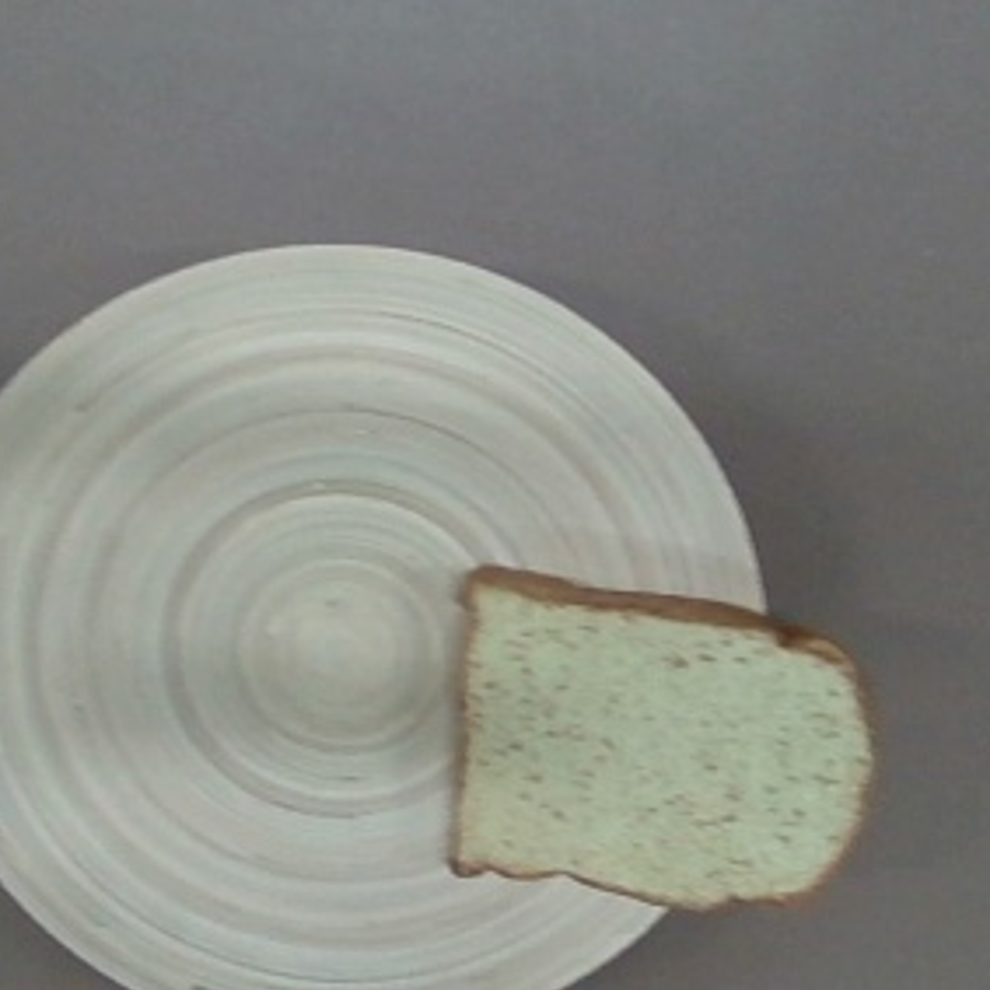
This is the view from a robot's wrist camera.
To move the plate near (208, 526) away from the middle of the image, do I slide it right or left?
Left.
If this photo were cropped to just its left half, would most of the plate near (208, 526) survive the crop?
Yes.
